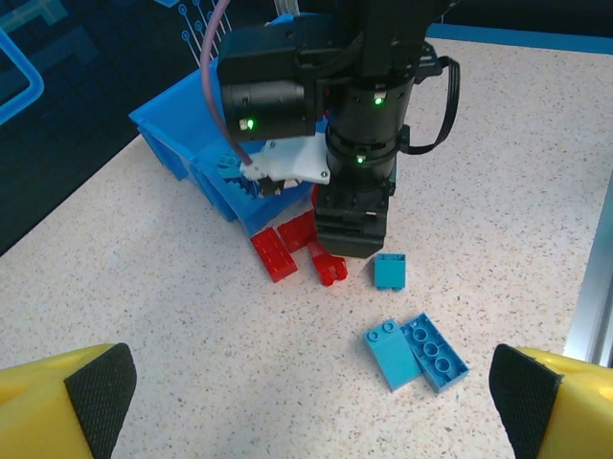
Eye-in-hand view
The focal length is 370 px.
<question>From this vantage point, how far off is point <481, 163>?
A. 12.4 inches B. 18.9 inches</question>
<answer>B</answer>
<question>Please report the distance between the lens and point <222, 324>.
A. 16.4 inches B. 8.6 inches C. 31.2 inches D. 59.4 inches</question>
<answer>A</answer>
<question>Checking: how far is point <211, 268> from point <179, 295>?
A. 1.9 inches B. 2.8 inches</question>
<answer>A</answer>
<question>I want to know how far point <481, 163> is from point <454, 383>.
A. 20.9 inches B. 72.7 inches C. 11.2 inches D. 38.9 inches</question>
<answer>C</answer>
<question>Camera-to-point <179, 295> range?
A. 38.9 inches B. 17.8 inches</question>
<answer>B</answer>
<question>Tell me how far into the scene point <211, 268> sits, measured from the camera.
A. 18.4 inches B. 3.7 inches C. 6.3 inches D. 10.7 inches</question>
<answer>A</answer>
